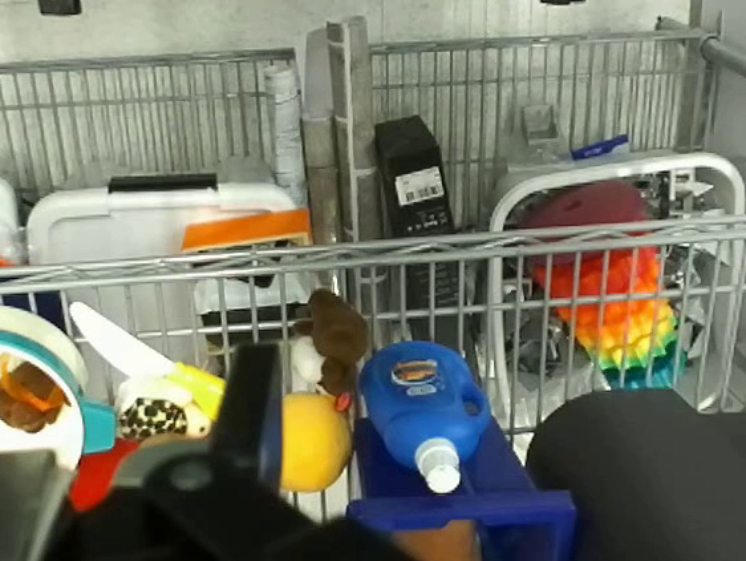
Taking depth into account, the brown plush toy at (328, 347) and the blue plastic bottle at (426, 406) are 7.5 centimetres apart.
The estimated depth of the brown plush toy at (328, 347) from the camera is 62.3 centimetres.
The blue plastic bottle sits 59.6 centimetres from the camera.
